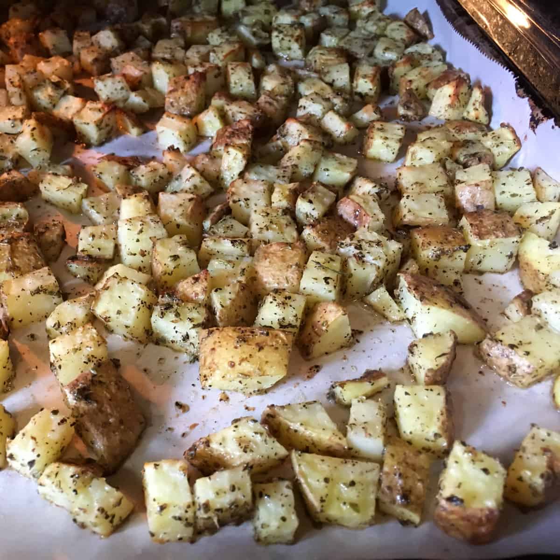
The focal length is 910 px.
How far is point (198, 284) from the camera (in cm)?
32.2
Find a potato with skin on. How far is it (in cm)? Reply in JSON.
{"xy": [104, 414], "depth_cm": 28.7}
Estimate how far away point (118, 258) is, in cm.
35.2
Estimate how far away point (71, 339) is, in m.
0.305
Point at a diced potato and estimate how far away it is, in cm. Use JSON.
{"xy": [470, 495], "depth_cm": 26.5}
